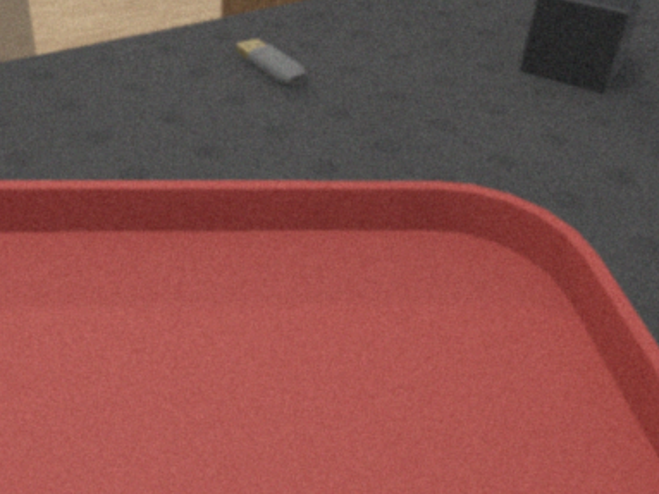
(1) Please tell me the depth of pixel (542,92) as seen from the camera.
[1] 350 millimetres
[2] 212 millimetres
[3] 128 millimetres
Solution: 1
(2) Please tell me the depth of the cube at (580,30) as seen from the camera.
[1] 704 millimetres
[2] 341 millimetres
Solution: 2
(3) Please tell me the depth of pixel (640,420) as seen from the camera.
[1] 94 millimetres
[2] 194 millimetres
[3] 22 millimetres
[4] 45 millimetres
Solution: 2
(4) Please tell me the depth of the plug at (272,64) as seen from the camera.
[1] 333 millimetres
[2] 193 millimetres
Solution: 1
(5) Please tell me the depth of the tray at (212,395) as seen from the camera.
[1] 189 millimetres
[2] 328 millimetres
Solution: 1
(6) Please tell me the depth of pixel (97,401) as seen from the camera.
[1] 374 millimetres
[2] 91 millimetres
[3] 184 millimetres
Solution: 3
